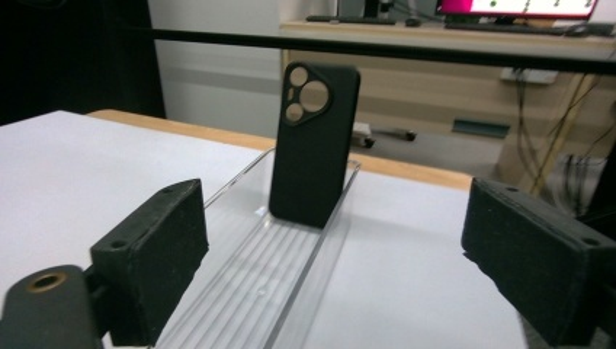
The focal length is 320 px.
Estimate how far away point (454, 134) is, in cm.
137.6
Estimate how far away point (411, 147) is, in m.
2.076
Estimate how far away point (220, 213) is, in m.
0.262
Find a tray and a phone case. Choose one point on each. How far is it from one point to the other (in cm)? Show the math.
Tray: pixel (278, 268), depth: about 27.9 cm
Phone case: pixel (315, 146), depth: about 31.3 cm
Difference across the image: about 11.6 cm
Depth difference = 31.3 - 27.9 = 3.4 cm
Distance = sqrt(difference across the image^2 + depth difference^2) = sqrt(11.6^2 + 3.4^2) = 12.1 cm
